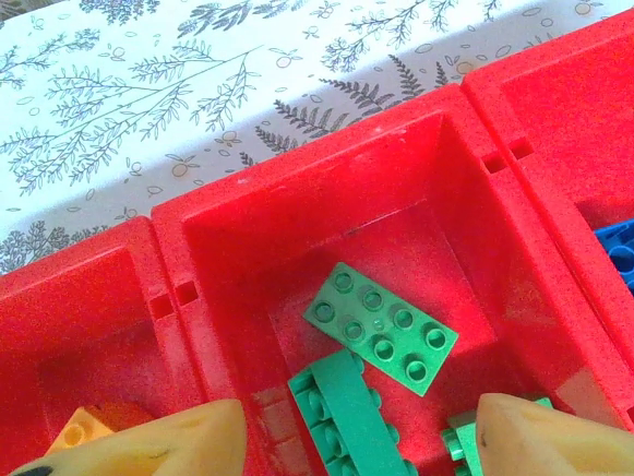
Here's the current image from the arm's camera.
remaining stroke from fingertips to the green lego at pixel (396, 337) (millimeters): 84
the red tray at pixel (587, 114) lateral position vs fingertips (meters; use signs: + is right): 0.111
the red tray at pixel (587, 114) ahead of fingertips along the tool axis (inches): 5.7
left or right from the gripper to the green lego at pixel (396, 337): right
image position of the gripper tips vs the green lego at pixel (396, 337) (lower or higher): lower
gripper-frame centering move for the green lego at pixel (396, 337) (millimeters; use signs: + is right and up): [17, -39]
